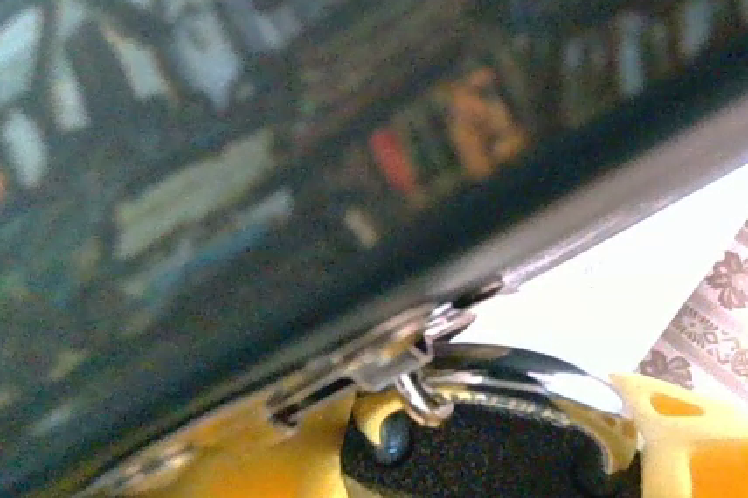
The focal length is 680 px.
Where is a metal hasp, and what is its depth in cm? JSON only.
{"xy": [509, 481], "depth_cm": 6.8}
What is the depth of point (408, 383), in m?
0.068
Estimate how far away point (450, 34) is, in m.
0.045
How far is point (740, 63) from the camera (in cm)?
4.1
